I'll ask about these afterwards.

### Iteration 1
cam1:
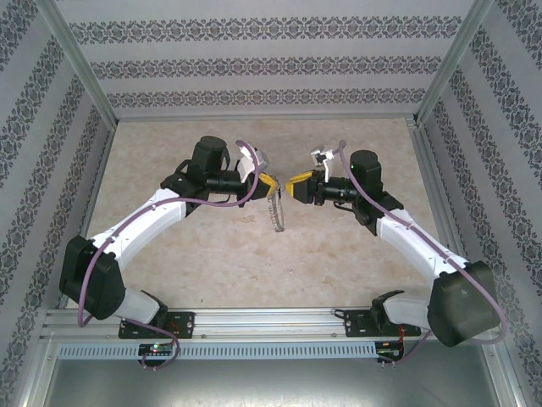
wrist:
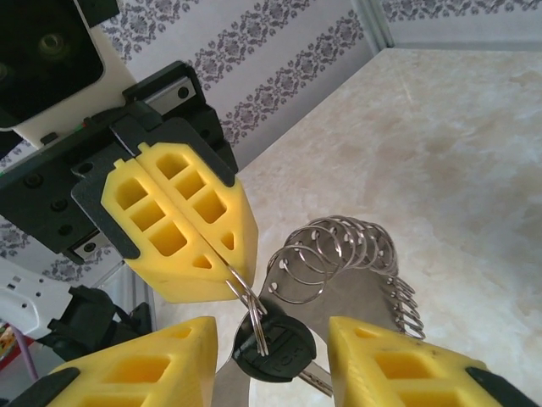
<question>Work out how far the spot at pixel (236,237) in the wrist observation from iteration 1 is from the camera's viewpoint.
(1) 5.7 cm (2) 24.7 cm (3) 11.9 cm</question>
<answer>3</answer>
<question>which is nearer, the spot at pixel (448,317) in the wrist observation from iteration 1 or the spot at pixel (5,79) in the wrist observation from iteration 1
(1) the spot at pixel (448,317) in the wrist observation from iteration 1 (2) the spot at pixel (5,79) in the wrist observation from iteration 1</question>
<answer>2</answer>

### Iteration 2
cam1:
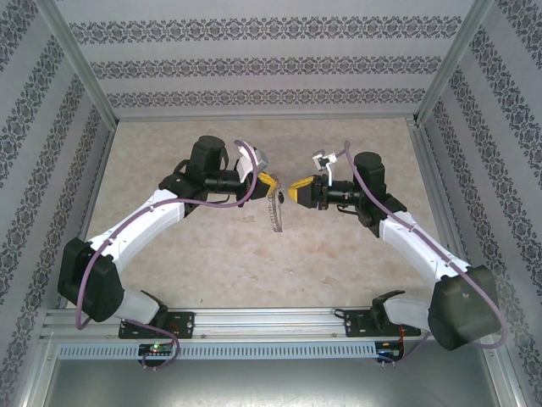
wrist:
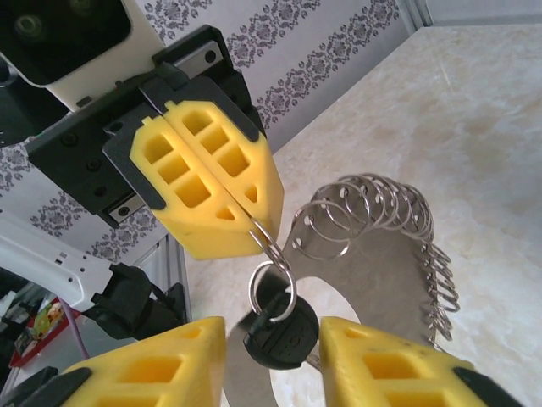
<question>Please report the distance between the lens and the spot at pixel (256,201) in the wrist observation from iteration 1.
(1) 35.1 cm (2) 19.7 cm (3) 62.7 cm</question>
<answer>3</answer>
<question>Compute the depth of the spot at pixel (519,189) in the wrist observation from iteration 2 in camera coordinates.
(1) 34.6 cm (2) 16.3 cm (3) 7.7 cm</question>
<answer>1</answer>
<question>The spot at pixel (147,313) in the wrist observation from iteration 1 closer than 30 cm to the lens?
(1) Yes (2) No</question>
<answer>2</answer>
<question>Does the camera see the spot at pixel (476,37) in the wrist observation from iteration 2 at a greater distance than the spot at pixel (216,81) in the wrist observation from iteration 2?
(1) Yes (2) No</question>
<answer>1</answer>
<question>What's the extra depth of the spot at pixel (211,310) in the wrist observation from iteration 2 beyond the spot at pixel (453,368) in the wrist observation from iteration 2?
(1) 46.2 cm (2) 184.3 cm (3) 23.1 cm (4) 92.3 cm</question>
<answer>1</answer>
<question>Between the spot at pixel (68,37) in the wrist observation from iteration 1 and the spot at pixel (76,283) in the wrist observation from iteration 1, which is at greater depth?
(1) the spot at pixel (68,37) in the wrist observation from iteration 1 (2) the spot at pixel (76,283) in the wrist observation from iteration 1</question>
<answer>2</answer>
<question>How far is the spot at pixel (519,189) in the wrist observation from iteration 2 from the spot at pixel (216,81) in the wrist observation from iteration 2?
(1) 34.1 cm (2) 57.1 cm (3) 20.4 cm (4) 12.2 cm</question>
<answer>1</answer>
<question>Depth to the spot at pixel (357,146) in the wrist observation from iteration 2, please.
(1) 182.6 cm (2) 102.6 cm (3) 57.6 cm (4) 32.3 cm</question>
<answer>3</answer>
